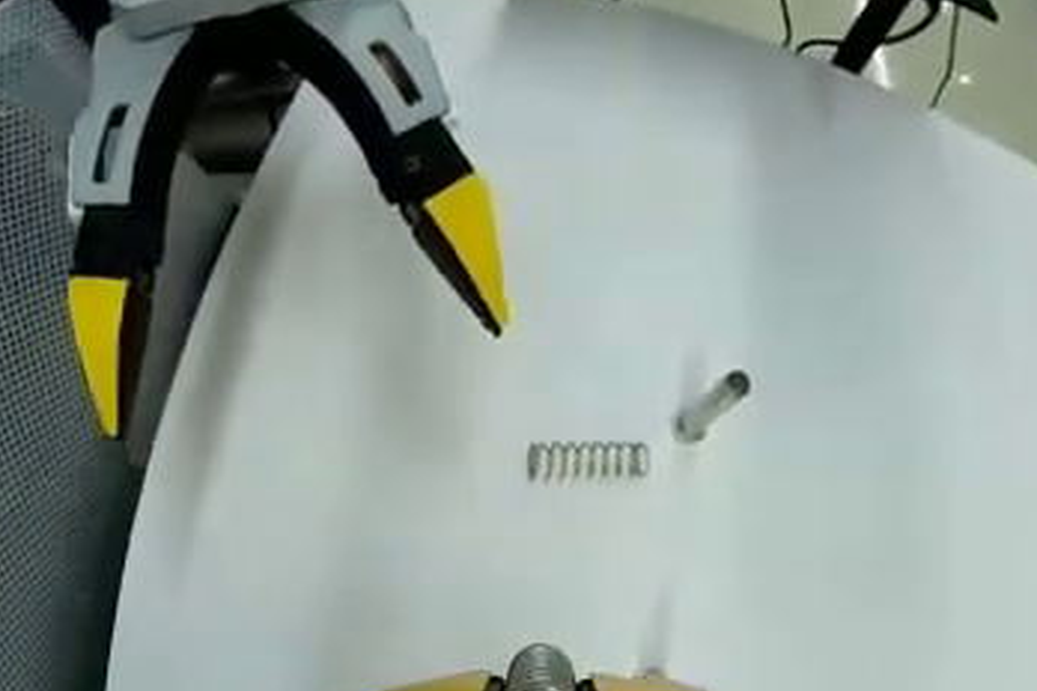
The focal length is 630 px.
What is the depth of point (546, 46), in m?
0.366
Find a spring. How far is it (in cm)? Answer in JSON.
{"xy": [552, 460], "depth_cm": 27.8}
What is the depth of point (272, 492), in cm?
26.0
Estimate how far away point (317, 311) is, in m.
0.289
